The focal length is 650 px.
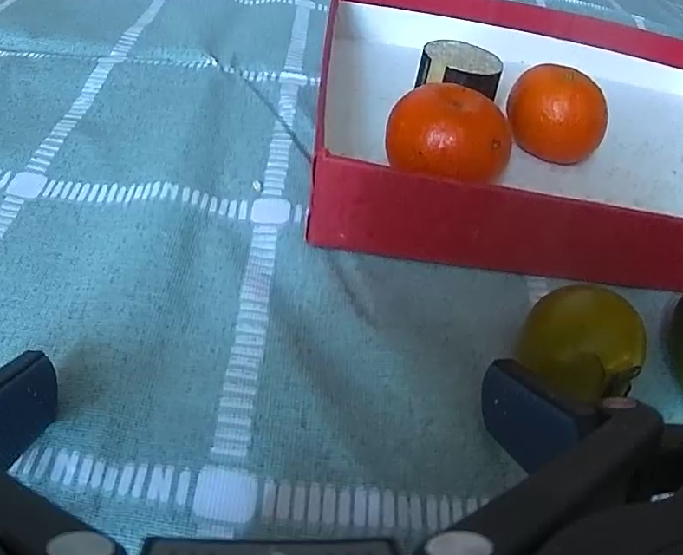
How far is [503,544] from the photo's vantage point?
0.219 feet

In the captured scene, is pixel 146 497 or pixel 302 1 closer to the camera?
pixel 146 497

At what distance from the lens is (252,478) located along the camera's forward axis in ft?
0.463

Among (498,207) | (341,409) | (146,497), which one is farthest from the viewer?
(498,207)

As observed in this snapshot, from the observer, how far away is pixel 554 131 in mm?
243

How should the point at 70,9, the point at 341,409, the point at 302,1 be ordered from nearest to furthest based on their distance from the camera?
the point at 341,409
the point at 70,9
the point at 302,1

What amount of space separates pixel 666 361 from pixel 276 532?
5.18 inches

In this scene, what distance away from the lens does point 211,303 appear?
18.0 centimetres

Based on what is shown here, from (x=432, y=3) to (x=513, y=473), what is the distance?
25.9cm

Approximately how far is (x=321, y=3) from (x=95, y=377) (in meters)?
0.296

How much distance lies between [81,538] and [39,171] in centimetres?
18.2

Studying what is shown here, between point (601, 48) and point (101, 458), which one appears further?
point (601, 48)

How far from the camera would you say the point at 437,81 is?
9.48 inches

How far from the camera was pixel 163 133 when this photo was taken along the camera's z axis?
239 millimetres

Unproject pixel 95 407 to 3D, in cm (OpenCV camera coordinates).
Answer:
(-5.9, 3.3, 14.7)

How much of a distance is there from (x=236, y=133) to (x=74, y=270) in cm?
9.4

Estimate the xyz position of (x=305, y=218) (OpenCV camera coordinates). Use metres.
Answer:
(-0.012, -0.019, 0.214)

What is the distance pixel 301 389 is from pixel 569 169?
0.162 m

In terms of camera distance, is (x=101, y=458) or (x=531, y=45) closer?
(x=101, y=458)

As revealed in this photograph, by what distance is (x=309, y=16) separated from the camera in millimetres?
350

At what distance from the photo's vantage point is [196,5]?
0.346 metres

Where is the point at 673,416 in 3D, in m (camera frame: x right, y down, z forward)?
(0.099, 0.043, 0.171)

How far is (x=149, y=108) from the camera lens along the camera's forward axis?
253mm
